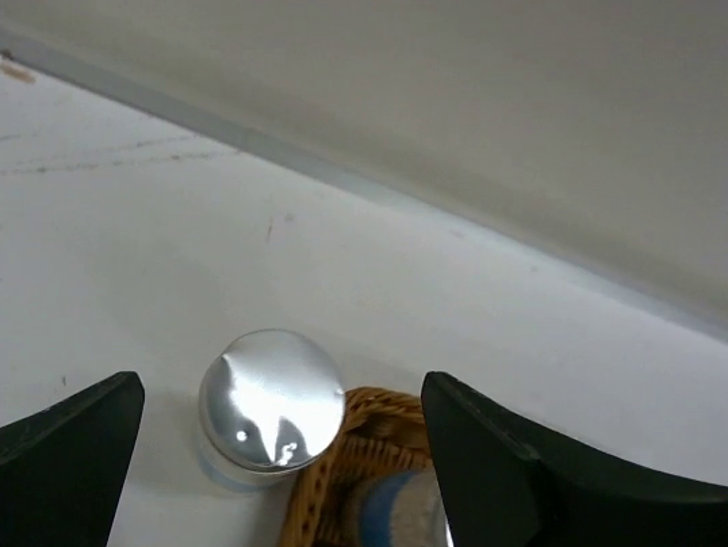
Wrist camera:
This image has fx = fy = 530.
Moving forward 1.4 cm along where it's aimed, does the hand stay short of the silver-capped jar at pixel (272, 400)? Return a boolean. true
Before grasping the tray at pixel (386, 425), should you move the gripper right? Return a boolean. true
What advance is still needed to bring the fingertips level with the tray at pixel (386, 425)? 7.9 cm from the fingertips.
